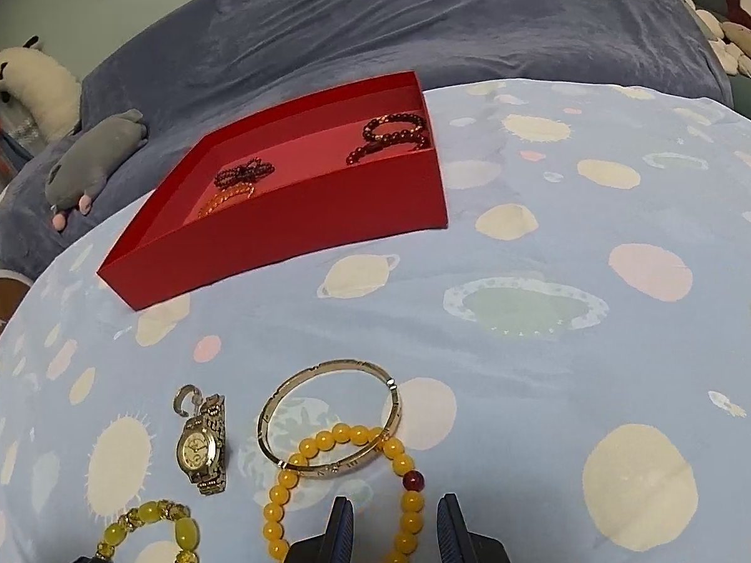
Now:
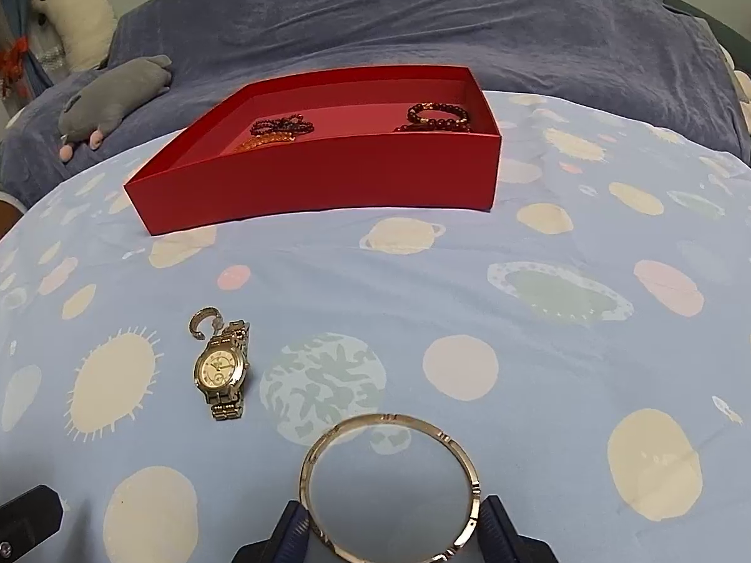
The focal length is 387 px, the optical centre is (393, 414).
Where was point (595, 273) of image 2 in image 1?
[563, 273]
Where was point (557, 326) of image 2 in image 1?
[521, 347]
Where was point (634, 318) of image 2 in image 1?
[610, 318]
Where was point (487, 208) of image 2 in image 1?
[443, 225]
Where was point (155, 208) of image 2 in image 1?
[131, 287]
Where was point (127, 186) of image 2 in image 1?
[100, 272]
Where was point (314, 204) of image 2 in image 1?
[272, 258]
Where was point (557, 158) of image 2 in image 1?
[518, 147]
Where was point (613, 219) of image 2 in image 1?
[582, 204]
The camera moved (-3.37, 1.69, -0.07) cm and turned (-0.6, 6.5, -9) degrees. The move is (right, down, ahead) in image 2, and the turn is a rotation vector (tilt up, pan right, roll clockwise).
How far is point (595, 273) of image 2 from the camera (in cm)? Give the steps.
In image 1: (563, 273)
Lens distortion: too large to triangulate
Estimated depth ~ 17.3 cm
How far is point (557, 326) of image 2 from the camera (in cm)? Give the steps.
In image 1: (521, 347)
Lens distortion: too large to triangulate
Estimated depth ~ 15.7 cm
